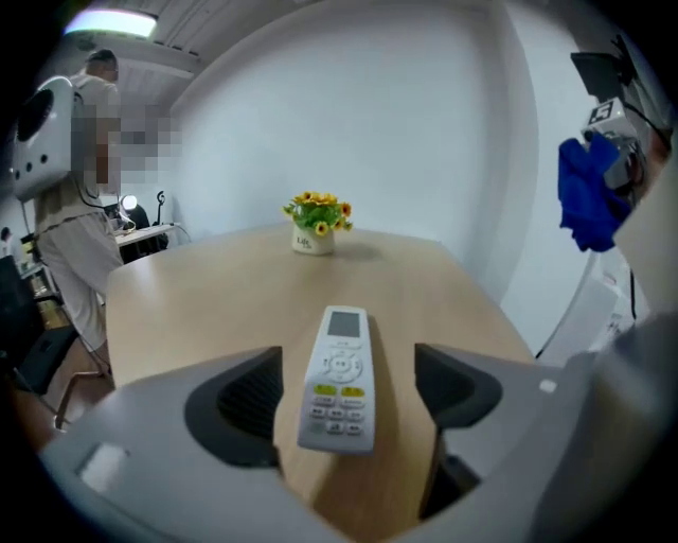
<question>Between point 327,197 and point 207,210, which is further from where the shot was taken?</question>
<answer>point 207,210</answer>
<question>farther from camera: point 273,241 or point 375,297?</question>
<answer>point 273,241</answer>
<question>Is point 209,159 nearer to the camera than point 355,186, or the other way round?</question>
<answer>point 355,186</answer>
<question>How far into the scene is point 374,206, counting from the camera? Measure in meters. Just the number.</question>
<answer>0.838</answer>
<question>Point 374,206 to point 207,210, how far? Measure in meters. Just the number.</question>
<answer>1.679</answer>
